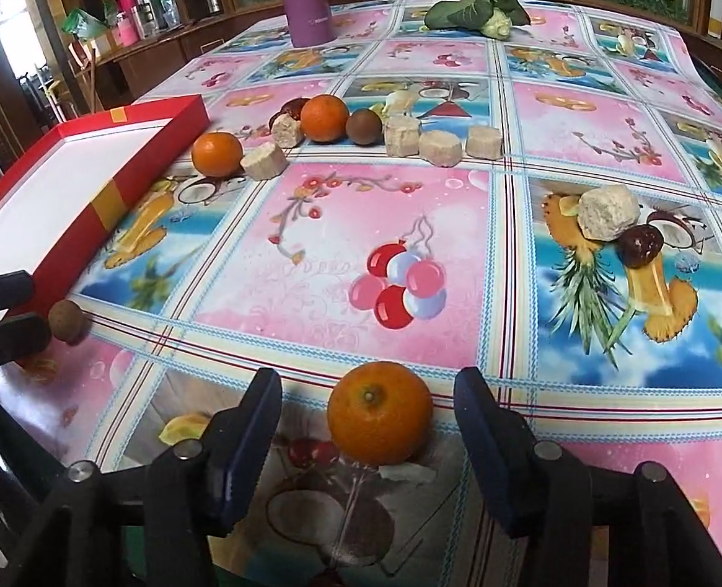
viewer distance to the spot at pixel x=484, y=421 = 9 cm
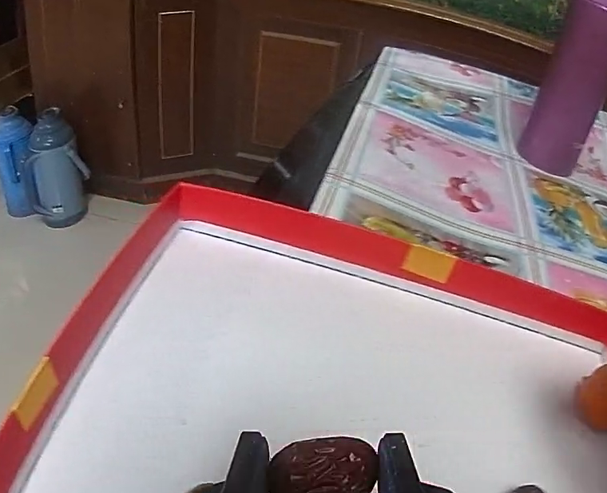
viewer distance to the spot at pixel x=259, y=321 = 22 cm
